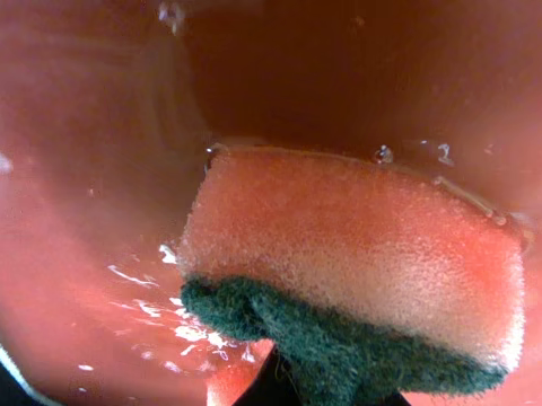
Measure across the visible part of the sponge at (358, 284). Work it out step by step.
True span ≈ 6.0 cm
Edge pixels: (178, 262), (522, 304)
Span in pixels = sqrt((522 - 178)^2 + (304 - 262)^2) = 347 px
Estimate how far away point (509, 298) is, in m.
0.062
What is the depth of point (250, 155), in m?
0.063
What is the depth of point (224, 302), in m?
0.061
